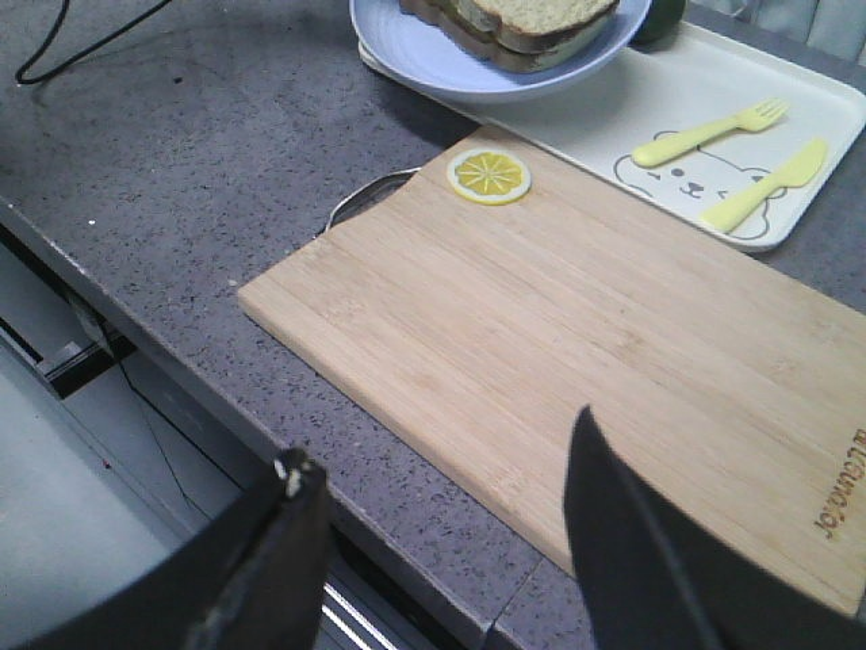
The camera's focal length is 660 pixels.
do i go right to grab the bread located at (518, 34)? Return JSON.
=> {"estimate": true}
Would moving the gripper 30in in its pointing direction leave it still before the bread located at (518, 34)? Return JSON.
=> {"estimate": false}
